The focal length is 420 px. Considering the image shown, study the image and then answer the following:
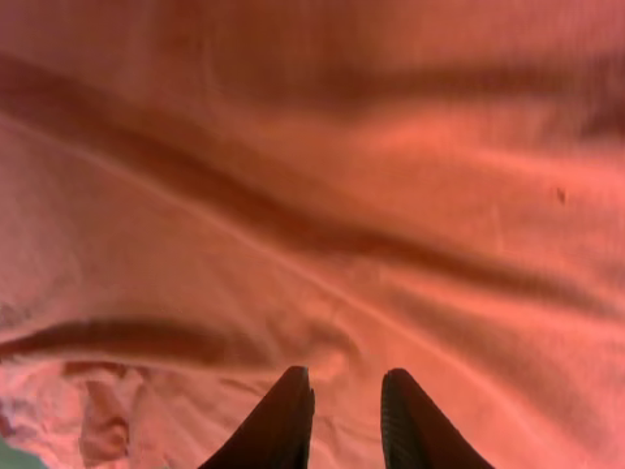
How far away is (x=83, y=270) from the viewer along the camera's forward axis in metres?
0.306

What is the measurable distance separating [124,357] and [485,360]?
25.6 centimetres

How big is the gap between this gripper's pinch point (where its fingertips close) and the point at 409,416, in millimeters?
29

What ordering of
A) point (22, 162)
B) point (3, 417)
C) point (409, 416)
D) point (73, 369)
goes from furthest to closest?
point (3, 417)
point (73, 369)
point (22, 162)
point (409, 416)

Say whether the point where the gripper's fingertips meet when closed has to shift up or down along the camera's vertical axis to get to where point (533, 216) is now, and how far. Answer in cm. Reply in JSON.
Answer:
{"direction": "up", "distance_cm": 4.1}

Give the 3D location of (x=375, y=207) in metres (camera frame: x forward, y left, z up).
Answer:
(0.172, -0.026, 0.011)

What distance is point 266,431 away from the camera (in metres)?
0.064

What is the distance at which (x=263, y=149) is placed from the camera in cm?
19.0

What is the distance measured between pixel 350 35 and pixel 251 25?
4.4cm

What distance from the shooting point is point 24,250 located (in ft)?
1.111

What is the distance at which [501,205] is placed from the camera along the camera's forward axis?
145 mm

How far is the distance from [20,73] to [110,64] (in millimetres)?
81

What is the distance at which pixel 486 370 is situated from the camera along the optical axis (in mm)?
172

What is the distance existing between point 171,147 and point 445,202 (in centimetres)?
14.1

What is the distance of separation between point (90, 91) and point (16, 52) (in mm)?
62

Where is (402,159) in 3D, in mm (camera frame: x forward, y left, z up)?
(158, -34, 28)

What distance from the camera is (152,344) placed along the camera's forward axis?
0.965 ft

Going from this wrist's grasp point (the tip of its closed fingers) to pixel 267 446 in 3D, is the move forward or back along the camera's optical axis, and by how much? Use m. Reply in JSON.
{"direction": "back", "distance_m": 0.034}

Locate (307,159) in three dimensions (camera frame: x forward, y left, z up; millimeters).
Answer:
(180, 2, 32)

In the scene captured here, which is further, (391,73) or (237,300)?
(237,300)

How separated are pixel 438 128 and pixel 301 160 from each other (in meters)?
0.061

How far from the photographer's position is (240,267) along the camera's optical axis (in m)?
0.225

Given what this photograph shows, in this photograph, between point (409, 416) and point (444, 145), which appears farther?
point (444, 145)

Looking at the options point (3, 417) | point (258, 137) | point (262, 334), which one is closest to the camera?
point (258, 137)

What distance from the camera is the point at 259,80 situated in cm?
17.8

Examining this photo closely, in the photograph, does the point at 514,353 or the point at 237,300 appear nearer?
the point at 514,353

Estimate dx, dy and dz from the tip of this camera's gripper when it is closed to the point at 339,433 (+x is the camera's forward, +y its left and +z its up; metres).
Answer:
(0.139, -0.008, -0.076)
